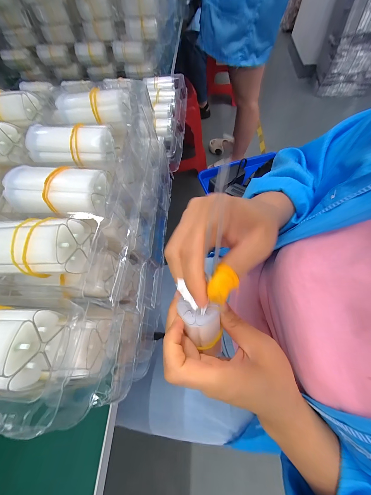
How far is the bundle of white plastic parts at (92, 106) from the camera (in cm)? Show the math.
Edges: (55, 106), (130, 106)
True span ≈ 7.2 cm
Apparent span = 130 - 55 = 75 px
Focal length ≈ 190 px
Distance = focal length * true span / apparent span = 190 * 7.2 / 75 = 18.2 cm
